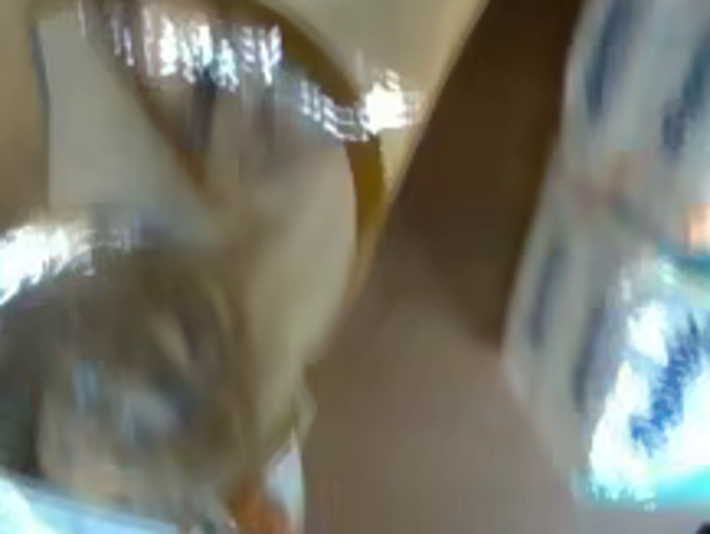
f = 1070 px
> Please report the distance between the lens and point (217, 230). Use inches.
7.7
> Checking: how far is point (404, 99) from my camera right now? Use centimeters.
17.1
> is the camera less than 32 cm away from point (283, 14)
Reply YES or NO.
YES.
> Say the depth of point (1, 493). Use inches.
7.2
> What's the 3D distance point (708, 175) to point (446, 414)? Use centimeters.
10.0
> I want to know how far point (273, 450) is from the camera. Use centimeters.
18.9
